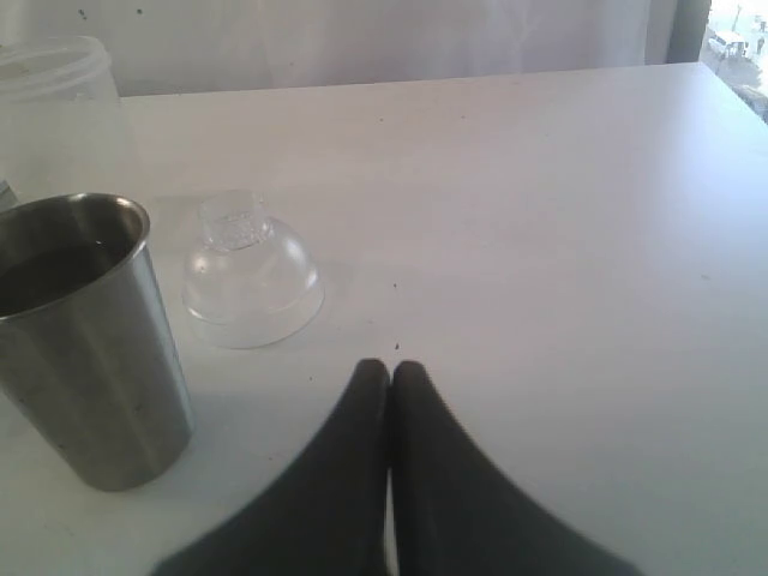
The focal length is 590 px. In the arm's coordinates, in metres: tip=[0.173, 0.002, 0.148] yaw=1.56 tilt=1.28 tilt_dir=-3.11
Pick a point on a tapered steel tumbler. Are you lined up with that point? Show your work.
Tapered steel tumbler: at (90, 348)
Going straight down, the gripper lands: below the image
Gap right in the image ≈ -0.123 m
Gap up in the image ≈ 0.091 m
Image right, in the arm's axes = (cos(yaw), sin(yaw)) = (cos(1.56), sin(1.56)) = (0.011, 1.000)
Image up, in the arm's axes = (-sin(yaw), cos(yaw)) = (-1.000, 0.011)
Move = gap right × image right + gap up × image up = -0.123 × (0.011, 1.000) + 0.091 × (-1.000, 0.011) = (-0.092, -0.122) m
Goal = tip + move = (0.173, 0.002) + (-0.092, -0.122) = (0.081, -0.120) m
Distance to move = √((-0.092)² + (-0.122)²) = 0.153 m
Lined up (within 0.02 m)? 0.153 ≥ 0.02, so no
